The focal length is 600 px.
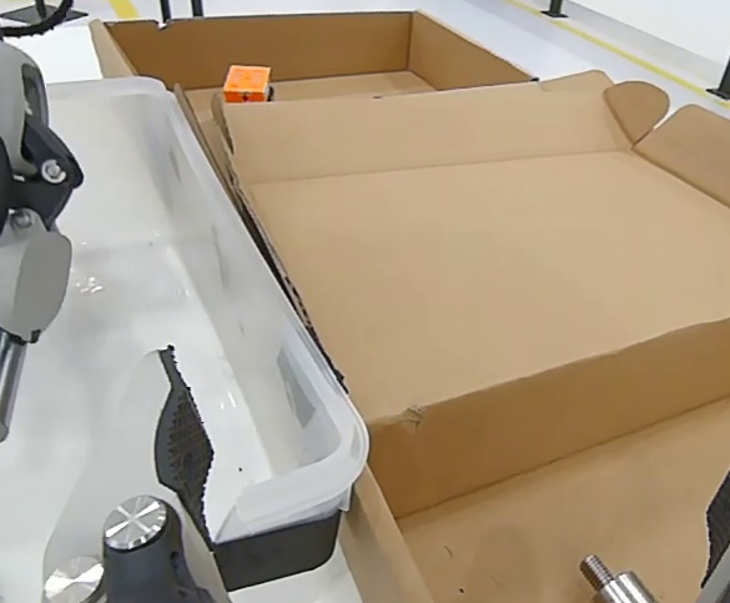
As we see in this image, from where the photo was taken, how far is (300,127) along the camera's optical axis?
41.1 cm

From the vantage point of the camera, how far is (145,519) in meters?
0.089

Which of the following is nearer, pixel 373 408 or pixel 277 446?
pixel 373 408

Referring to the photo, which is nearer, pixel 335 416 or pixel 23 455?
pixel 335 416

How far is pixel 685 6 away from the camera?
2812 mm

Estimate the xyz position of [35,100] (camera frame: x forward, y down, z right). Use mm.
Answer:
(280, -81, -135)

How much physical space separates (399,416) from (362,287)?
8.5cm

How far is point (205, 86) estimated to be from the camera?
2.016 feet

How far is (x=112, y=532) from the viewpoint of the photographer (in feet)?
0.289

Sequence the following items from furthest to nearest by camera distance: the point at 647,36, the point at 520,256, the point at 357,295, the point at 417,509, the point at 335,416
the point at 647,36 > the point at 520,256 > the point at 357,295 > the point at 417,509 > the point at 335,416

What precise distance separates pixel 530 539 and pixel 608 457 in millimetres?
62

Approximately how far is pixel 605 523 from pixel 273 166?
27.7 cm

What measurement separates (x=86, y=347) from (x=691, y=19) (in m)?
3.333

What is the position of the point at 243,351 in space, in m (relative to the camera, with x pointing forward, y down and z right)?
(0.291, 0.025, -0.056)

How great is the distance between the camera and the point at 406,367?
24.7cm

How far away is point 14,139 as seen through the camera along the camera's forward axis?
0.885 feet

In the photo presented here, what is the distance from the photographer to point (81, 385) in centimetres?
32.2

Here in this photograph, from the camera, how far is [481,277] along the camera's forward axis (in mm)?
300

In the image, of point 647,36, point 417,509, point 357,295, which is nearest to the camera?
point 417,509

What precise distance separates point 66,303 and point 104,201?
2.58 inches

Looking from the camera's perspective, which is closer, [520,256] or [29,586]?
[29,586]

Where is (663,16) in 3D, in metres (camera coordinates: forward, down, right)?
(2.950, -1.480, 1.497)

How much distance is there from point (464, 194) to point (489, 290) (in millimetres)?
107
